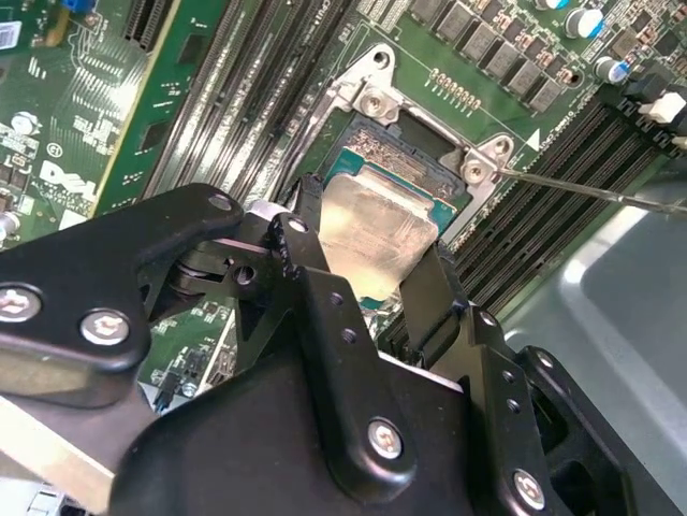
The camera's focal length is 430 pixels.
Which of the spot at pixel 303,360 or the spot at pixel 351,228 is the shorter distance from the camera?
The spot at pixel 303,360, by the look of it.

Which of the spot at pixel 413,320 or the spot at pixel 495,466 is the shorter distance from the camera?
The spot at pixel 495,466, by the look of it.

Which of the spot at pixel 373,95 or the spot at pixel 177,211 is the shorter distance from the camera?
The spot at pixel 177,211, by the look of it.

What's the depth to the spot at pixel 429,130 in inches? No need to be exact.
It's 6 inches away.

I'd like to know the distance between the spot at pixel 373,95 and the spot at pixel 177,211. Give it in inches. No need to be exact.
~3 inches

